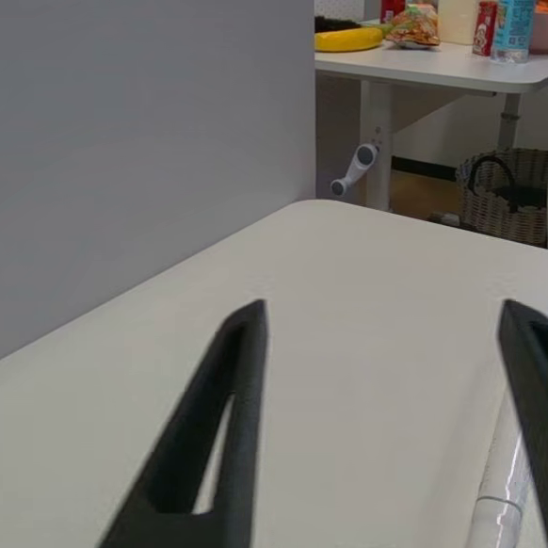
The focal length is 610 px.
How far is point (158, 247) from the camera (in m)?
0.389
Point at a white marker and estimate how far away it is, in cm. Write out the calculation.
Position in the image: (491, 542)
Endpoints: (477, 500), (522, 509)
Span in pixels = √((522 - 477)² + (509 - 500)²) = 46 px
Real span ≈ 1.6 cm
Depth = focal length × real span / span in pixels = 610 × 1.6 / 46 = 21.2 cm
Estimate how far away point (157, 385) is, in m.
0.299
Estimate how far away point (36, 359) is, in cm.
31.9
